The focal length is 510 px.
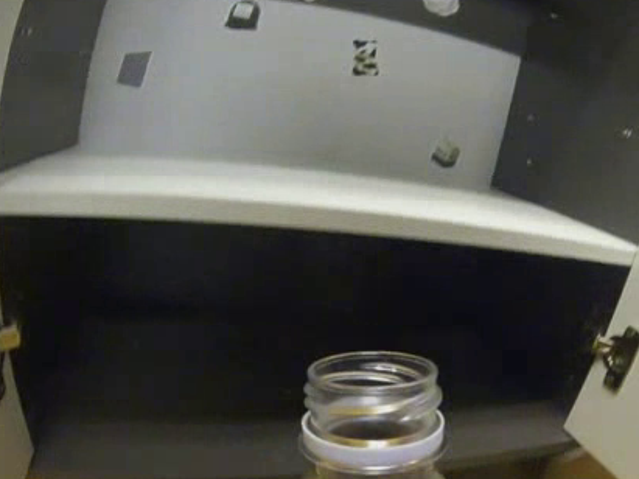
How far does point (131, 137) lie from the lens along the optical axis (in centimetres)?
49.1

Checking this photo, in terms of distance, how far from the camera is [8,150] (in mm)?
277

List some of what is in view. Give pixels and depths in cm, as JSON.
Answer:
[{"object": "cabinet", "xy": [314, 198], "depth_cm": 28.7}]

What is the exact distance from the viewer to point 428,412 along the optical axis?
4.48 inches

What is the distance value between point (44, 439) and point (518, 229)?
1.164 feet

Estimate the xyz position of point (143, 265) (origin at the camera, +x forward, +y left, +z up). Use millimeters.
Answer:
(496, 183, -25)

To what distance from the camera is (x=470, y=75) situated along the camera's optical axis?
0.544 meters

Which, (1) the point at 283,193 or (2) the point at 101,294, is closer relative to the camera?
(1) the point at 283,193

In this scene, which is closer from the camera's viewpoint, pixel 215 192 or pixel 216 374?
pixel 215 192

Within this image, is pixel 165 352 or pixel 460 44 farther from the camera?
pixel 460 44

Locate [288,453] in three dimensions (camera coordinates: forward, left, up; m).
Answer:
(0.309, 0.024, -0.163)

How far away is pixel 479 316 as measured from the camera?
1.765ft

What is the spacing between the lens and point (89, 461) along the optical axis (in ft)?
0.881

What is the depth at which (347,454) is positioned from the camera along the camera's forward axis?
10.8 cm

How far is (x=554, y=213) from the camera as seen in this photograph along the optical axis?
445 millimetres

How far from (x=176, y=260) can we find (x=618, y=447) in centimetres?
45.7

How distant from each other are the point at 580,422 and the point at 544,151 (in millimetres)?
323

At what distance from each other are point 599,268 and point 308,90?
35.1 cm
